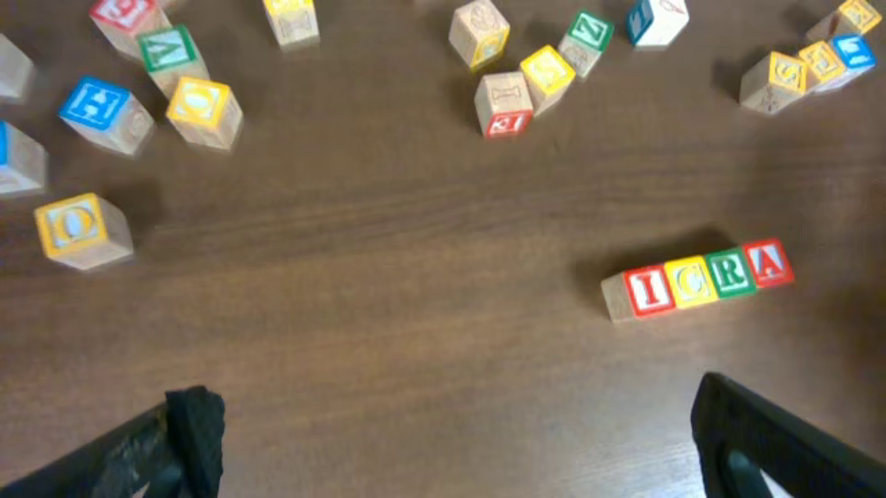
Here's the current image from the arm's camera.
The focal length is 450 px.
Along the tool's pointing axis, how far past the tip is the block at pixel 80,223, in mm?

155 mm

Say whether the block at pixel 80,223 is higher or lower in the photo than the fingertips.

higher

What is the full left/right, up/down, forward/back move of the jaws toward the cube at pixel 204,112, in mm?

left 146 mm; up 27 mm; forward 211 mm

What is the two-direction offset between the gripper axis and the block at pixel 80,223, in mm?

left 199 mm; down 23 mm

